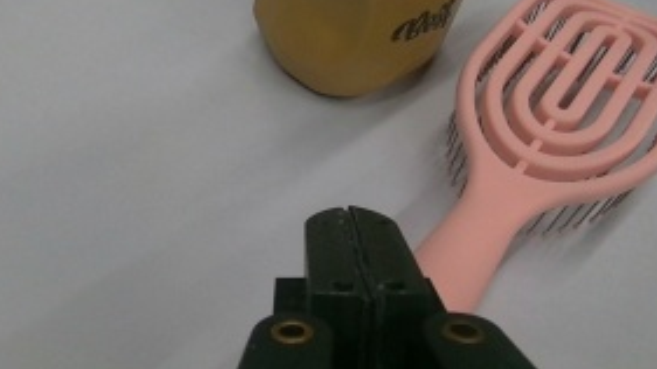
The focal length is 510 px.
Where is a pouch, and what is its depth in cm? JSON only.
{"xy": [358, 12], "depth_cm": 17.3}
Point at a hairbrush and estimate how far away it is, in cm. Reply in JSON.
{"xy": [555, 106], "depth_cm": 17.0}
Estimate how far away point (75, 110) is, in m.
0.20
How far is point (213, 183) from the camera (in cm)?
18.2
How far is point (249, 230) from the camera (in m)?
0.17
